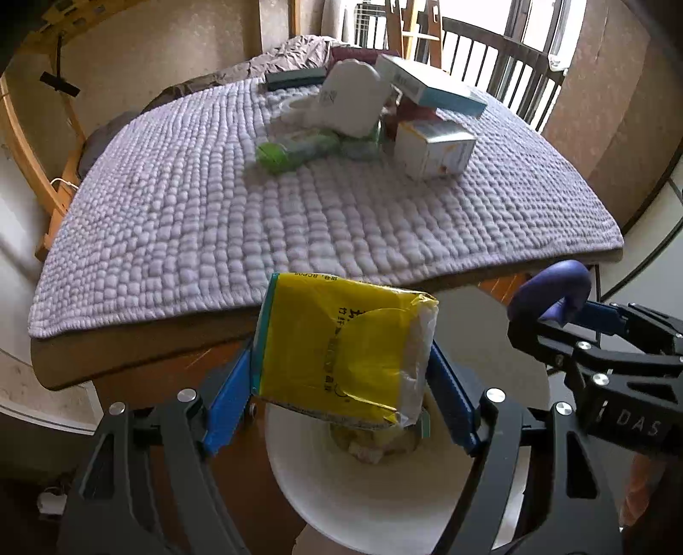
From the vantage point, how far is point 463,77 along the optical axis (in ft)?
4.879

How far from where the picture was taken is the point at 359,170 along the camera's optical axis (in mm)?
195

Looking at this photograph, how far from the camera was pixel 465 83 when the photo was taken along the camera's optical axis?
0.390m

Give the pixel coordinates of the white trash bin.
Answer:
[363,504]

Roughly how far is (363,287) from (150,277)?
14.1 centimetres

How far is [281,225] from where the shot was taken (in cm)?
16.5

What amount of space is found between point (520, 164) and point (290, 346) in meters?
0.307

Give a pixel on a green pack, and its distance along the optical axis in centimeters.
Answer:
(295, 150), 18.5 centimeters

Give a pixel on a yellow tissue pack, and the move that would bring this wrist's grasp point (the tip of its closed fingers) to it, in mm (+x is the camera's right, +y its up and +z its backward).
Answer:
(342, 354), offset (2, 8, 41)

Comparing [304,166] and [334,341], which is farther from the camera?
[304,166]

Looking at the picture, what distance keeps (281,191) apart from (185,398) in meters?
0.153

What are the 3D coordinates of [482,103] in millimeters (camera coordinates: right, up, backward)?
(139, 168, -181)

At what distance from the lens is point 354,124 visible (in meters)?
0.188

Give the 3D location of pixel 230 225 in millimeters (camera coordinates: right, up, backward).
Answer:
(-72, 35, -163)

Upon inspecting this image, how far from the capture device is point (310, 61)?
1.425m

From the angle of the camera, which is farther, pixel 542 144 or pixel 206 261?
pixel 542 144

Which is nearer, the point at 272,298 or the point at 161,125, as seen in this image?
the point at 272,298

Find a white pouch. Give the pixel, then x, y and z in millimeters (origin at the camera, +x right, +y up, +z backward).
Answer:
(352,100), at (12, 149, -184)

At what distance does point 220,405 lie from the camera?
68 mm

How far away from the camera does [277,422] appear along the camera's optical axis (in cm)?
19.3

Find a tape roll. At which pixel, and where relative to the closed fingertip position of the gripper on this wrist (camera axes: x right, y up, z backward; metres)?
(299,105), offset (-0.042, 0.225, -0.110)

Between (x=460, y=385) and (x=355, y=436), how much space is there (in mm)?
332
